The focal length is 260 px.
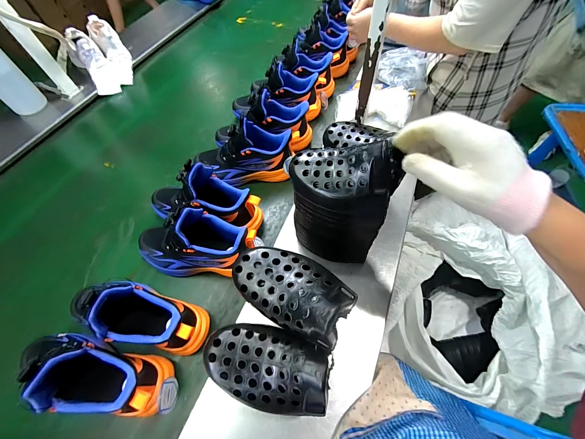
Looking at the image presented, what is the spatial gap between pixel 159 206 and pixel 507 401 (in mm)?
915

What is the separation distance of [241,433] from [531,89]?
6.927 ft

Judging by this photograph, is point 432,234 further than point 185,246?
Yes

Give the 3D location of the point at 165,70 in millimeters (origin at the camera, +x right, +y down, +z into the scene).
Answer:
(-547, -640, 1107)

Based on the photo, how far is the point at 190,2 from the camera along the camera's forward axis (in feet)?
4.253

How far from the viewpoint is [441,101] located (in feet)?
2.492

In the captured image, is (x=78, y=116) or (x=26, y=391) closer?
(x=26, y=391)

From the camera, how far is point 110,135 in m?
1.015

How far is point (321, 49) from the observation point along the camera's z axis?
2.652ft

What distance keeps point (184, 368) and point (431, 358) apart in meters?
0.590

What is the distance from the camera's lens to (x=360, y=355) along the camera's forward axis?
41.7 centimetres

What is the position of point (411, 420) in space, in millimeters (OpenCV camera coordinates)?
(159, 267, 342)

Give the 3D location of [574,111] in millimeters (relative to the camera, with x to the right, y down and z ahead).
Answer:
(1031, -394, 942)

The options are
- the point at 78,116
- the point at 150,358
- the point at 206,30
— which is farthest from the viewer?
the point at 206,30

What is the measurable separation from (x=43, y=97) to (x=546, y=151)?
6.341 feet

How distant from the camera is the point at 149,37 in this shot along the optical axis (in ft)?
3.993

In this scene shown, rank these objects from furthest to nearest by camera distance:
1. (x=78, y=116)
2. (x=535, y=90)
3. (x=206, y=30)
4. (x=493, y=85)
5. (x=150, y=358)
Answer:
1. (x=535, y=90)
2. (x=206, y=30)
3. (x=78, y=116)
4. (x=493, y=85)
5. (x=150, y=358)

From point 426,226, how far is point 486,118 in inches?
14.59

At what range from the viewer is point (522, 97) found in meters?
1.511

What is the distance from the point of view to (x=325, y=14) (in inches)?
32.44

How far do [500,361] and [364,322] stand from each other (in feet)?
1.664

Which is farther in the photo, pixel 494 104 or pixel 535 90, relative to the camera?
pixel 535 90

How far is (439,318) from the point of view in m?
0.853
